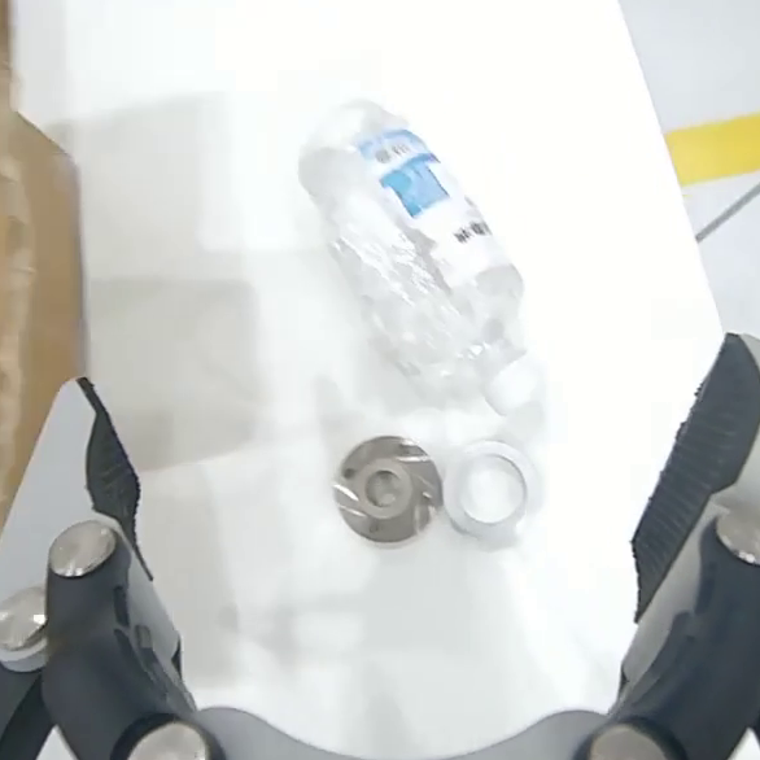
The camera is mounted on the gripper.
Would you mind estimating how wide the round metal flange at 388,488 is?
55mm
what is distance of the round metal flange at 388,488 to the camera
330mm
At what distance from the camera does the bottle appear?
329mm
